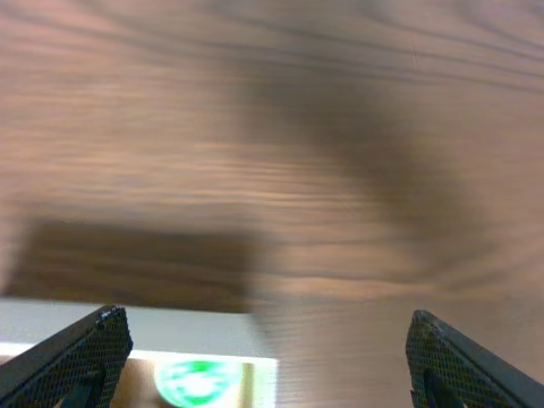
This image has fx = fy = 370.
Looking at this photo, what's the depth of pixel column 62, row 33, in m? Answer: Estimated at 0.281 meters.
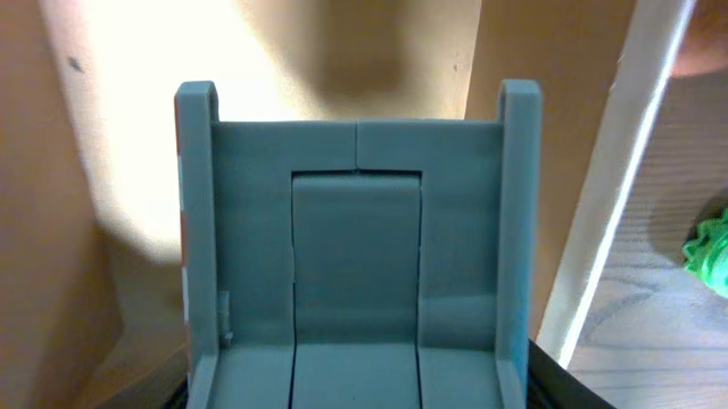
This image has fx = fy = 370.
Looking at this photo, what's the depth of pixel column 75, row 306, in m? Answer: Estimated at 0.167 meters.
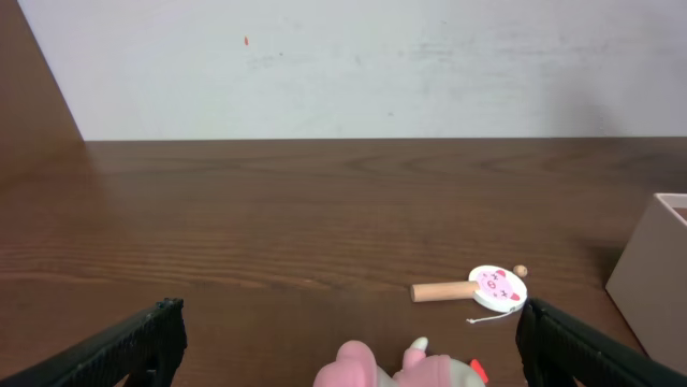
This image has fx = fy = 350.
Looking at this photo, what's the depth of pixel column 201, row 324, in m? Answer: Estimated at 0.296 meters.
